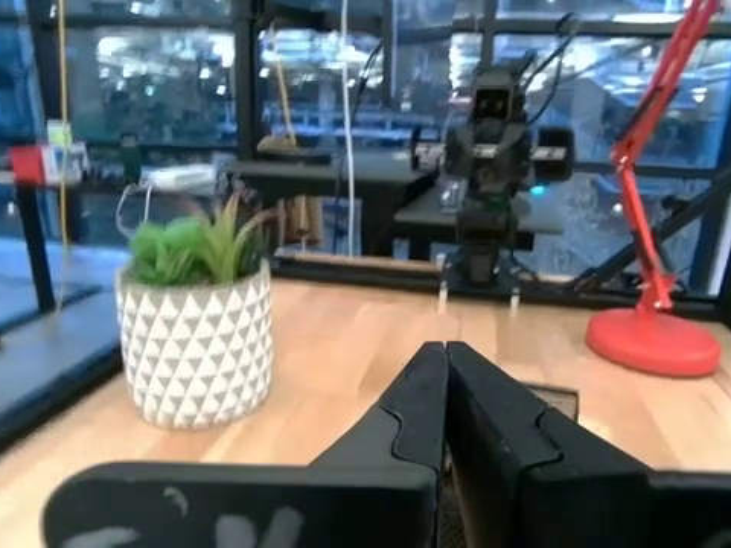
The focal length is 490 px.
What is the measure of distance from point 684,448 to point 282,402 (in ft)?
1.184

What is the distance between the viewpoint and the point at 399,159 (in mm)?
1302

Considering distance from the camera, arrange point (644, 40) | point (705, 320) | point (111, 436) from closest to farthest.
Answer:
point (111, 436) < point (705, 320) < point (644, 40)

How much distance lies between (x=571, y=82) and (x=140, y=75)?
2.865 meters

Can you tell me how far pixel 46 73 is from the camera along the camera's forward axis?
3442 millimetres

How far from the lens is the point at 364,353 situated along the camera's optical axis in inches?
22.47

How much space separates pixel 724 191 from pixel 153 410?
726 millimetres

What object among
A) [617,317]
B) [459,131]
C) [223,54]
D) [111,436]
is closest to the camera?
[111,436]

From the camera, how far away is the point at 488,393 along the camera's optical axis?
0.252 ft

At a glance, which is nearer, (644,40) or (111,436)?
(111,436)

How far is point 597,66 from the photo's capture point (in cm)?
303.2

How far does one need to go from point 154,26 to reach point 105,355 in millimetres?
3531

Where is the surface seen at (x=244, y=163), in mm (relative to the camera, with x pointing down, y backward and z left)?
(-264, -1195, 289)

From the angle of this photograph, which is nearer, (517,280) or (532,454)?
(532,454)

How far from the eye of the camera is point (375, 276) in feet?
2.659

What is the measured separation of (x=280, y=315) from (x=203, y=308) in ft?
0.930

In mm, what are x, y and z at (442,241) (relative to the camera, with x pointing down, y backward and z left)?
(-71, -1071, -168)

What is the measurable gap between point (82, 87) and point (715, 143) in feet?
13.956

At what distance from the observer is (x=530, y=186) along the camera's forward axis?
1.887 feet

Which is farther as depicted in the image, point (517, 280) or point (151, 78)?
point (151, 78)

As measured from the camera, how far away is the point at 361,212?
3.602 feet

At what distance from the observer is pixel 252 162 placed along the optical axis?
1.205 meters

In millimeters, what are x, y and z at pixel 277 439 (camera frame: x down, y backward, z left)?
(139, -415, 73)
